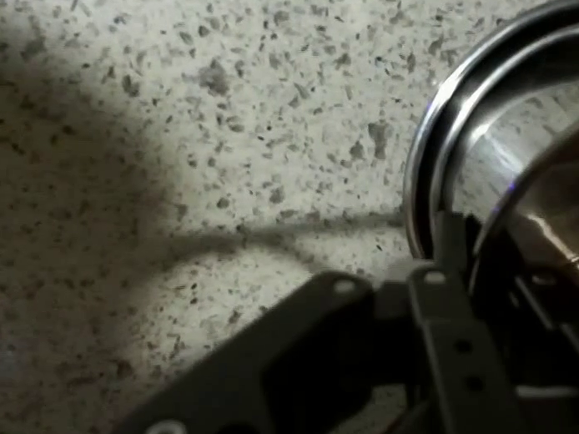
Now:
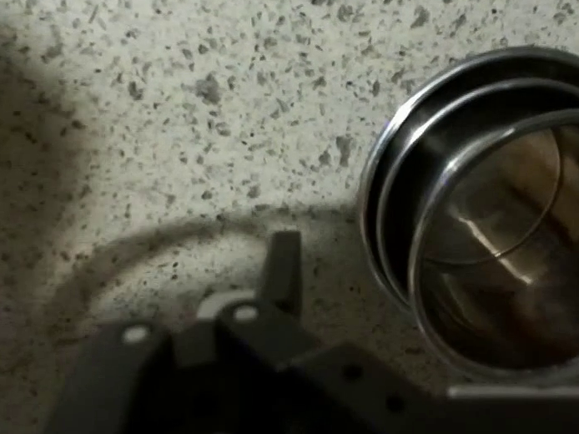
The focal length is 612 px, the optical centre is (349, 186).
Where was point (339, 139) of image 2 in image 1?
[371, 127]
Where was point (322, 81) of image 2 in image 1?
[346, 59]
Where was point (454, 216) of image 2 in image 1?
[522, 213]
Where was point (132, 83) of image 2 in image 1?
[126, 77]
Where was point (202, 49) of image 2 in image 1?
[202, 31]
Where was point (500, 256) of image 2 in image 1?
[578, 261]
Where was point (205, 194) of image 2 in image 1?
[221, 202]
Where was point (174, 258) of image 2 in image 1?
[192, 278]
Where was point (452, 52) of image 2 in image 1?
[500, 11]
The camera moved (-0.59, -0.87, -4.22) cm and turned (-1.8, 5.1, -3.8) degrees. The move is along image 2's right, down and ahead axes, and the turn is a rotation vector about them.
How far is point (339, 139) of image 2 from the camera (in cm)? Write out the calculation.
Same point in image 1: (371, 127)
Lens distortion: small
Without the rotation = (371, 127) rotated by (1.8, -5.1, 3.8) degrees = (321, 107)
Parallax in y = 107 − 139 = -32 px
Pixels from centre = 107 − 186 = -79 px
Depth = (focal length × move down − pixels from centre × move ahead) / parallax = (612 × (-0.87) − (-79) × (-4.22)) / (-32) = (-532.44 − 333.38) / (-32) = -865.82 / (-32) = 27.1 cm
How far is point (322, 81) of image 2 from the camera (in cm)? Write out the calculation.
Same point in image 1: (346, 59)
Lens distortion: small
Without the rotation = (346, 59) rotated by (1.8, -5.1, 3.8) degrees = (300, 37)
Parallax in y = 37 − 81 = -44 px
Pixels from centre = 37 − 186 = -149 px
Depth = (focal length × move down − pixels from centre × move ahead) / parallax = (612 × (-0.87) − (-149) × (-4.22)) / (-44) = (-532.44 − 628.78) / (-44) = -1161.22 / (-44) = 26.4 cm
